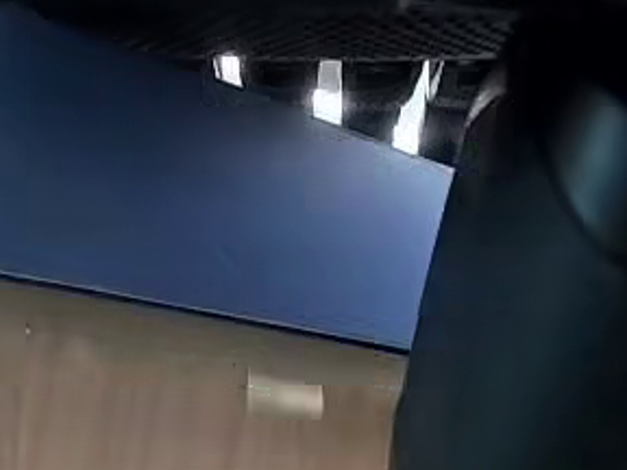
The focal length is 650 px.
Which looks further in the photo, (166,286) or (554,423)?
(166,286)

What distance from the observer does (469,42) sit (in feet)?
0.211

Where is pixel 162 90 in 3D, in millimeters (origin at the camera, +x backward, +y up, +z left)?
(-95, 21, 22)

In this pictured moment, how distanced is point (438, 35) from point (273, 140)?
4.3 cm

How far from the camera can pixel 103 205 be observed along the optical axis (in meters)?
0.092

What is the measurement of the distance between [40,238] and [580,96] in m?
0.071

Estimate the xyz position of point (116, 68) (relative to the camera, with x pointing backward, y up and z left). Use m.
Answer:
(-0.092, 0.023, 0.027)

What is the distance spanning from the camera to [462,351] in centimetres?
5.6

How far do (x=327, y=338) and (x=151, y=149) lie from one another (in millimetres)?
42

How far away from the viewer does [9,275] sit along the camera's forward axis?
0.092m

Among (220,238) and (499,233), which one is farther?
(220,238)

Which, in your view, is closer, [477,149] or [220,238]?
[477,149]

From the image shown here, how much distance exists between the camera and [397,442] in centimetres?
7.0

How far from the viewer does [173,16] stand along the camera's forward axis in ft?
0.218

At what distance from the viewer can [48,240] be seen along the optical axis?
8.9cm

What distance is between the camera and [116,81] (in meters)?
0.092

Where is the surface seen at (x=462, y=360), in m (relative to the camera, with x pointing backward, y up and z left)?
(-0.056, -0.011, -0.013)

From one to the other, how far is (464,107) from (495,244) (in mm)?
60

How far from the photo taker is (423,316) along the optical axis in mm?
66

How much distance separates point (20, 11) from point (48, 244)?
0.100ft
